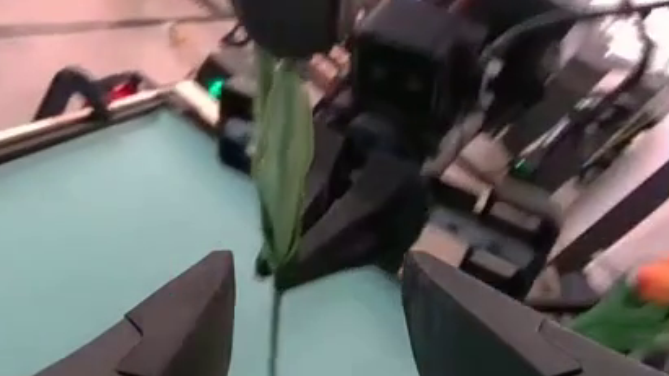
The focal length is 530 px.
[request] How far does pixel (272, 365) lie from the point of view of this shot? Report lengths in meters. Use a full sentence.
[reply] Relative to the camera, pixel (272, 365) sits at a depth of 0.534m.
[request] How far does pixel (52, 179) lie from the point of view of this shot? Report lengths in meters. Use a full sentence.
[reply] Relative to the camera, pixel (52, 179) sits at a depth of 0.533m.
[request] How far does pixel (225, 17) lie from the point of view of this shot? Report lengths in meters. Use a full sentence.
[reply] Relative to the camera, pixel (225, 17) sits at a depth of 4.665m.
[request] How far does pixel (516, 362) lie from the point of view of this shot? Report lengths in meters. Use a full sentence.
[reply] Relative to the camera, pixel (516, 362) sits at a depth of 0.070m.
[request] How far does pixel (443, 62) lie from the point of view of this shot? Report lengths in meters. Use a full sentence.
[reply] Relative to the camera, pixel (443, 62) sits at a depth of 0.228m.
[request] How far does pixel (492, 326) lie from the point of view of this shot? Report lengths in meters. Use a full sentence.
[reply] Relative to the camera, pixel (492, 326) sits at a depth of 0.076m.
